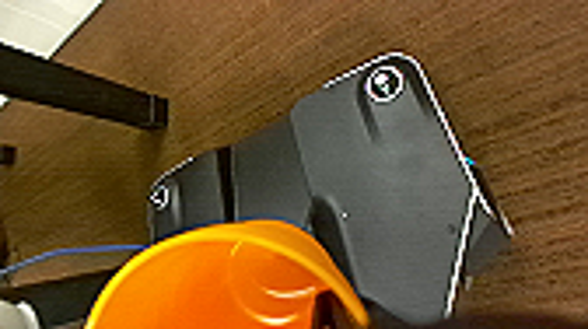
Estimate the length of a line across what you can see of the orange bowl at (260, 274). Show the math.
True span: about 8.6 cm
Edge pixels: (117, 274), (341, 274)
Apparent span = 341 - 117 = 224 px
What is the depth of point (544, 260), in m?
0.518
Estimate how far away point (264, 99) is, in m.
0.820
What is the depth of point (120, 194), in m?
1.046
